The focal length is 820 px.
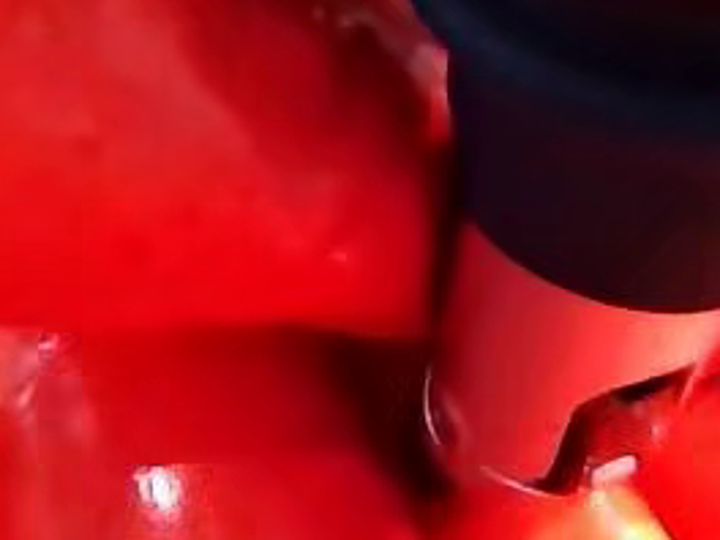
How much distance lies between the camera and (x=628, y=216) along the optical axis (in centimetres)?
6.7

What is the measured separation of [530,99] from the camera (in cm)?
6.2

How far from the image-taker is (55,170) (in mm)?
65

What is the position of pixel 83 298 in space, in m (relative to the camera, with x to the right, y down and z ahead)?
(-0.024, 0.002, 0.069)

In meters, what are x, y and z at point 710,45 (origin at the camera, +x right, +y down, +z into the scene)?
(0.023, -0.015, 0.057)

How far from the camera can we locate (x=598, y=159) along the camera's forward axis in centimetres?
6.3

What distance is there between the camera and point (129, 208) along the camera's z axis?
0.07m

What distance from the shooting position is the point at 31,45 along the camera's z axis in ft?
0.20

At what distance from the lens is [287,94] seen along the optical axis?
2.75 inches

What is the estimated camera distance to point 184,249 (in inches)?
2.61

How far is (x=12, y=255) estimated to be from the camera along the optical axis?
67 mm
